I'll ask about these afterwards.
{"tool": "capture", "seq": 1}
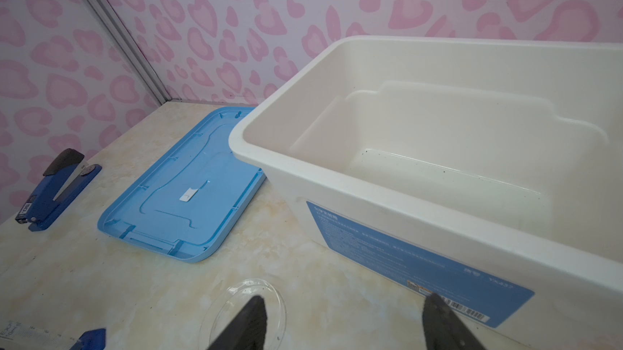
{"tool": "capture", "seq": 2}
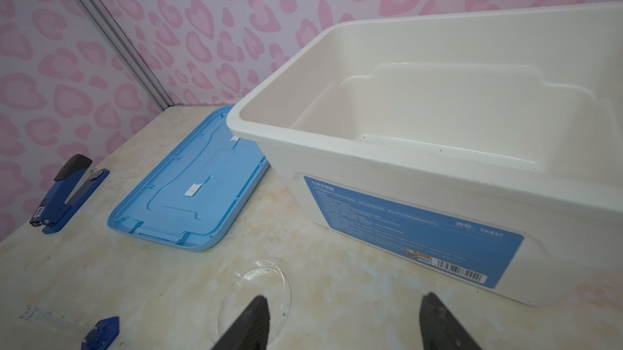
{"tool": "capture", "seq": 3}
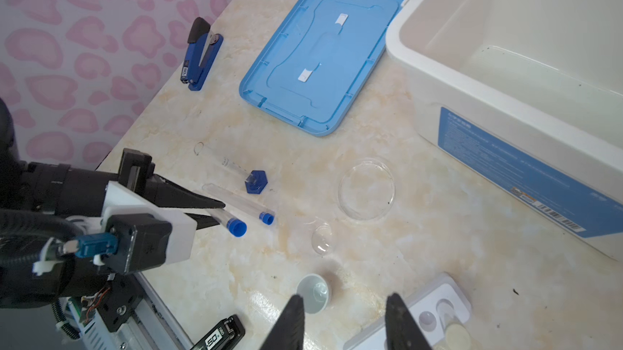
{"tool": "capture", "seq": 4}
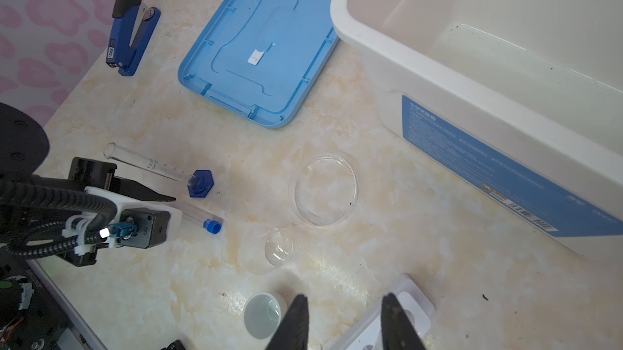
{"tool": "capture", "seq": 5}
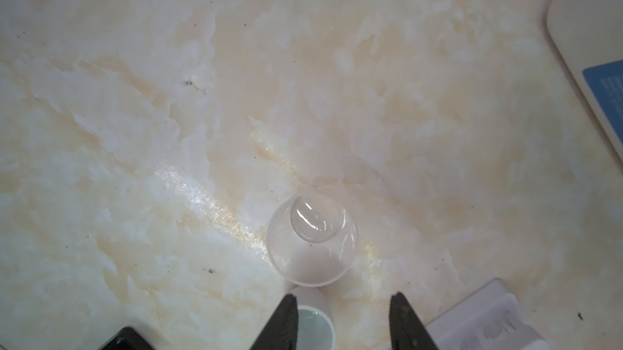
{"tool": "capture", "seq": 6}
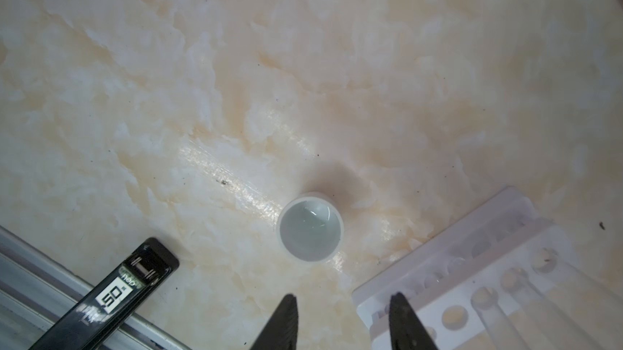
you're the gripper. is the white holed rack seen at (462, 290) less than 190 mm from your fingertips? yes
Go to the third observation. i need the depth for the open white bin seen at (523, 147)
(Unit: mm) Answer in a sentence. Its depth is about 211 mm.
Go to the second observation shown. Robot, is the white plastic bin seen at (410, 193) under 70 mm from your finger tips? no
